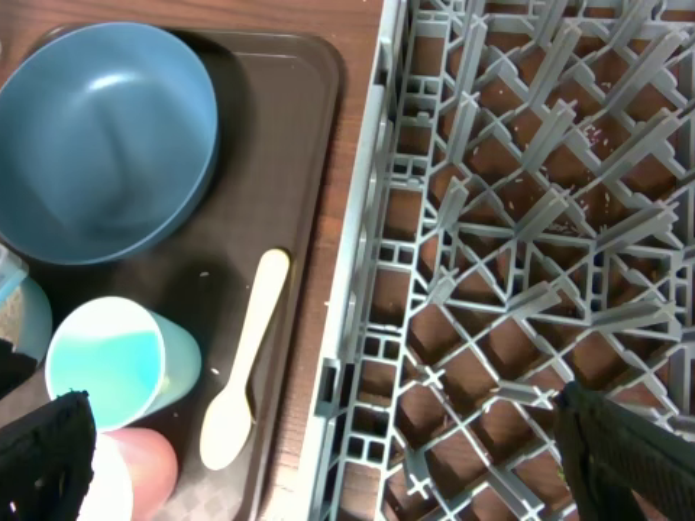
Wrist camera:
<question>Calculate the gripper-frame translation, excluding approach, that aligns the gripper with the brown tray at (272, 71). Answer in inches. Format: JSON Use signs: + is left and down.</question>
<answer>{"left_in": 1.5, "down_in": -2.0}</answer>
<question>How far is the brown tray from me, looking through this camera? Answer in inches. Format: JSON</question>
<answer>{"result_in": 15.8}</answer>
